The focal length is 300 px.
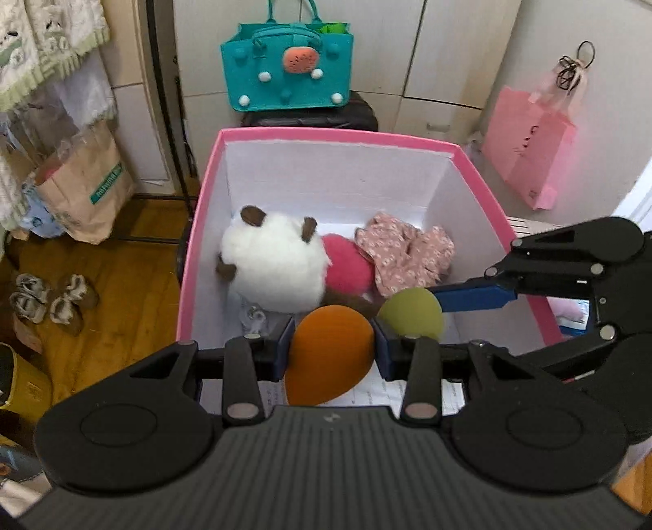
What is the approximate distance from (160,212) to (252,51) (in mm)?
826

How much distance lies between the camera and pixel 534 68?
0.664 metres

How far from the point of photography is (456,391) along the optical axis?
21.7cm

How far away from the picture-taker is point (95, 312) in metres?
0.833

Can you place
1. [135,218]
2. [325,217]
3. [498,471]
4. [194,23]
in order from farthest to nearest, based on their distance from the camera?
[135,218], [194,23], [325,217], [498,471]

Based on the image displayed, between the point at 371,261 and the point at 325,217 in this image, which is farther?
the point at 325,217

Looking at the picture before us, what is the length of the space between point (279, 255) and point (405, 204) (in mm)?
148

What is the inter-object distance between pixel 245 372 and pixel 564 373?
116mm

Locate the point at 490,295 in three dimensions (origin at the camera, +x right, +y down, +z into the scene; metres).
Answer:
(0.087, 0.024, 0.148)

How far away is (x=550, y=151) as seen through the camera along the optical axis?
0.590 m

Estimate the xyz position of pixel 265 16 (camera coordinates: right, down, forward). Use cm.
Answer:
(-17.0, -62.6, 61.7)

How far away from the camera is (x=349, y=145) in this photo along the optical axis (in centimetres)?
23.5

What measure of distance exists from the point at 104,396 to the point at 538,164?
2.905 feet

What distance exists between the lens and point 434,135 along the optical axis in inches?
41.40

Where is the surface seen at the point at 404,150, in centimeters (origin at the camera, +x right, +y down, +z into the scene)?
(6.3, -8.6, 24.2)

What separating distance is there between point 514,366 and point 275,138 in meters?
0.217

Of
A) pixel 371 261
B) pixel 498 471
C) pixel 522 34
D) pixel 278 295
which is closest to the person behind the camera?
pixel 498 471

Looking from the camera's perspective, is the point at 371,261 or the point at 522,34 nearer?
the point at 371,261

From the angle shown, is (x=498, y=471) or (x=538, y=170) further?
(x=538, y=170)

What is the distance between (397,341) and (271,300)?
0.120 meters

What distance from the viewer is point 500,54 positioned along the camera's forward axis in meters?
0.765

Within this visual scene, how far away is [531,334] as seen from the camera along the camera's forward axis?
0.535 feet

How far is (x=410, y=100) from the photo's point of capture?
3.002 feet
